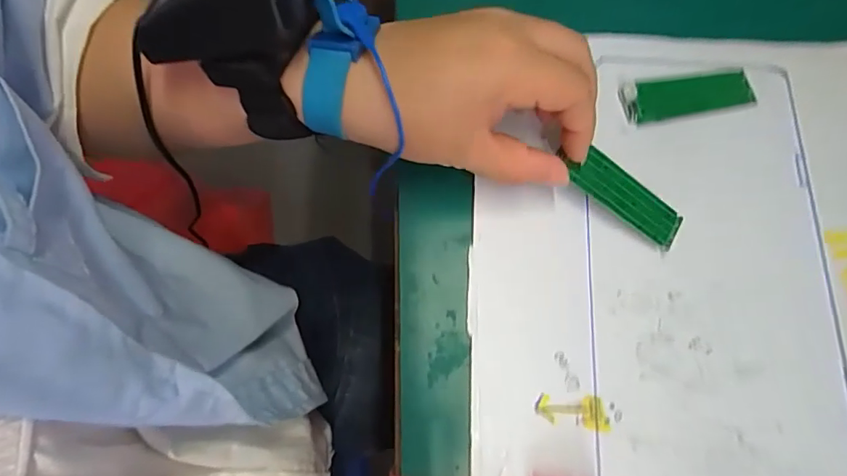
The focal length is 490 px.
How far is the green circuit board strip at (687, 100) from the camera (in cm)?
27.9
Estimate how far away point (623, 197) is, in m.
0.247
